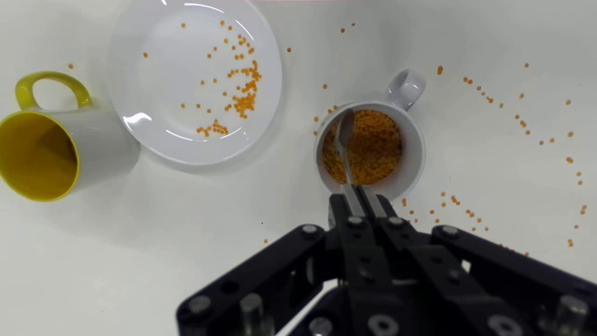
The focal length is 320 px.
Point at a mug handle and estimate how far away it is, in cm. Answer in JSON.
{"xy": [24, 90], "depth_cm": 27.9}
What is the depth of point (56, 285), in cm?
41.9
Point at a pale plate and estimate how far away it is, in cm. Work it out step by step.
Pixel: (154, 82)
Endpoints: (107, 82), (281, 82)
Size in pixels = 281 - 107 = 174 px
True size ≈ 18.7 cm
Depth = focal length × true size / size in pixels = 320 × 18.7 / 174 = 34.4 cm
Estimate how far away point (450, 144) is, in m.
0.342
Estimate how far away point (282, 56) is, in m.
0.336
